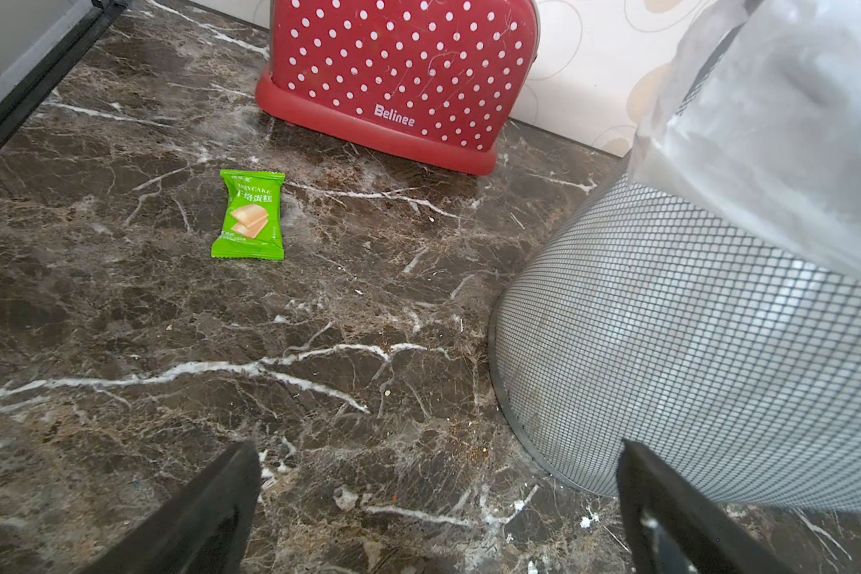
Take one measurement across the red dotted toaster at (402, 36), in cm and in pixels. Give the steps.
True size ≈ 24.5 cm
Edge pixels: (271, 4), (530, 68)
Size in the image = √((530 - 271)² + (68 - 4)²) = 267 px
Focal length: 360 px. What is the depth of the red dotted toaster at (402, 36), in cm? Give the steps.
Distance from the camera = focal length × true size / size in the image = 360 × 24.5 / 267 = 33.0 cm
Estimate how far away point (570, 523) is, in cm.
29.8
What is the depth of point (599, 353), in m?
0.216
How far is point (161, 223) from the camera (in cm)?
29.9
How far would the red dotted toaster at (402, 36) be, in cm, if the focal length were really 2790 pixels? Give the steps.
Distance from the camera = focal length × true size / size in the image = 2790 × 24.5 / 267 = 256.0 cm
